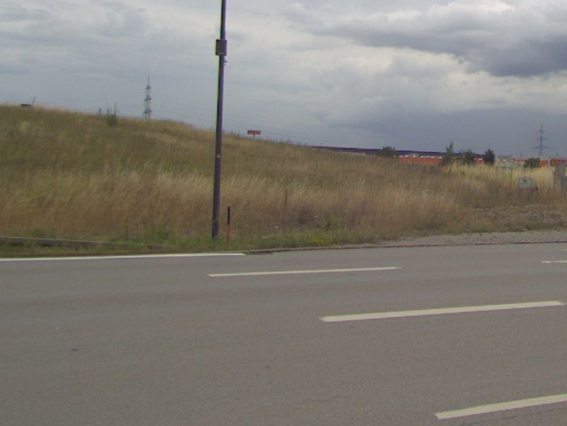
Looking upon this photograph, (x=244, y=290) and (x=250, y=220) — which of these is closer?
(x=244, y=290)

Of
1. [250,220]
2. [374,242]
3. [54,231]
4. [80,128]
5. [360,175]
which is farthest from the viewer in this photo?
[80,128]

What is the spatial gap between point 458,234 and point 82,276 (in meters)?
9.11

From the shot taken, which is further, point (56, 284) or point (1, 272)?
point (1, 272)

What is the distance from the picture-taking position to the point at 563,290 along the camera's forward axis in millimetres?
8255

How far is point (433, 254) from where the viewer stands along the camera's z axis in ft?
41.7

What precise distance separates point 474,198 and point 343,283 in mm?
15967

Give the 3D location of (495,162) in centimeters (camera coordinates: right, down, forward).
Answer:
(1191, -272, 3701)

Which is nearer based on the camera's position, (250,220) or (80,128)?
(250,220)

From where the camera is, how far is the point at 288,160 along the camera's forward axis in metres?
31.0

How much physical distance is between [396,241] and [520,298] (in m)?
7.32

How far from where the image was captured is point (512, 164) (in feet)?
106

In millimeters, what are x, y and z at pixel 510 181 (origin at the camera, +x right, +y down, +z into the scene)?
(10445, -1351, 30107)

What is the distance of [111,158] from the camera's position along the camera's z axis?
89.5 feet

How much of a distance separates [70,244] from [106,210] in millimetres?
4670

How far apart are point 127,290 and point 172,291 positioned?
1.78ft

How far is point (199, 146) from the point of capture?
116 feet

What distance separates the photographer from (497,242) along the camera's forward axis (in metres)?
14.6

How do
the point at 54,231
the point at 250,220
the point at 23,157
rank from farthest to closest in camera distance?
1. the point at 23,157
2. the point at 250,220
3. the point at 54,231

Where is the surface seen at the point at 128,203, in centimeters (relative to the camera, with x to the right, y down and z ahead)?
(-401, -27, 1946)

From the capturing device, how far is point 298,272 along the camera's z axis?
407 inches

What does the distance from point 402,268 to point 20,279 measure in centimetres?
529

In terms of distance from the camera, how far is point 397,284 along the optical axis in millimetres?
9073
